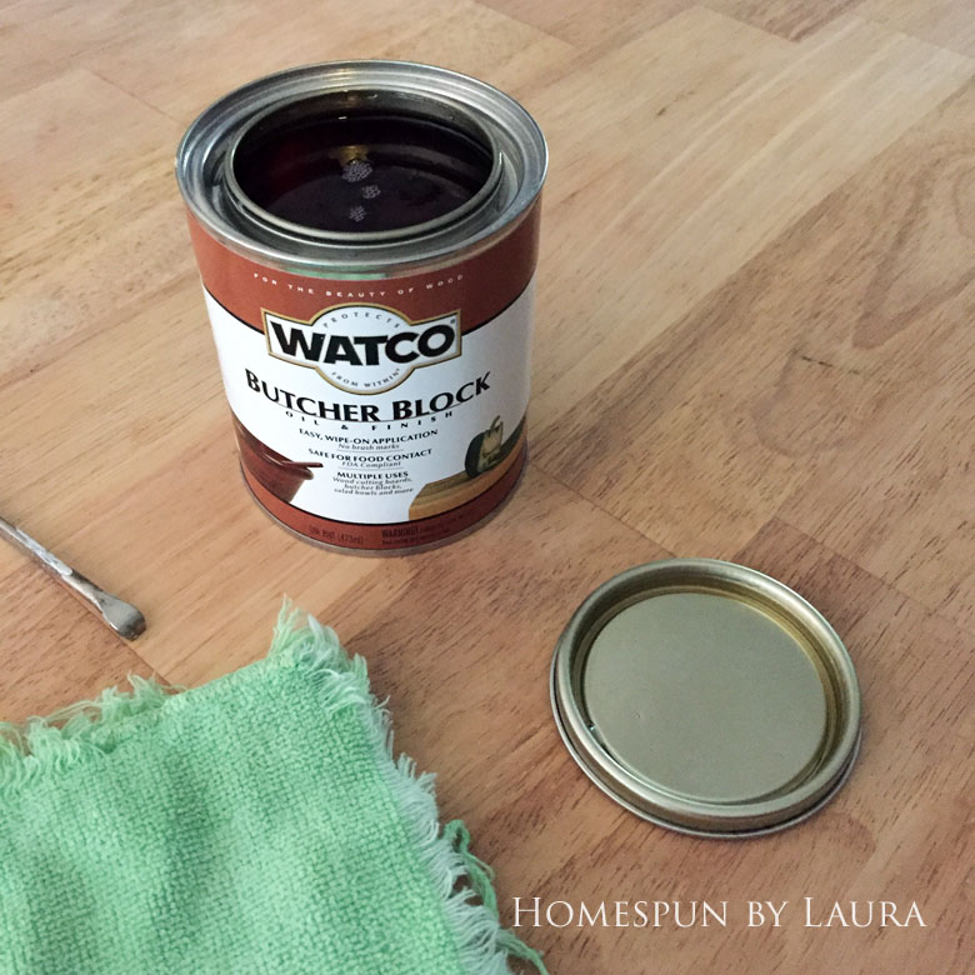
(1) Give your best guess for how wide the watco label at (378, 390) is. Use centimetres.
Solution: 7.4
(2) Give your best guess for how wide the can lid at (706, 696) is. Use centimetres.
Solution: 7.8
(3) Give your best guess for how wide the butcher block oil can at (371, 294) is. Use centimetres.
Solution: 7.9
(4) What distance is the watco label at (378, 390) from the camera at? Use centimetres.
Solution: 39.5
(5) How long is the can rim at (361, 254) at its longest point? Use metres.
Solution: 0.089
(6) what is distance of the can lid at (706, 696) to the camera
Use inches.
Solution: 16.1
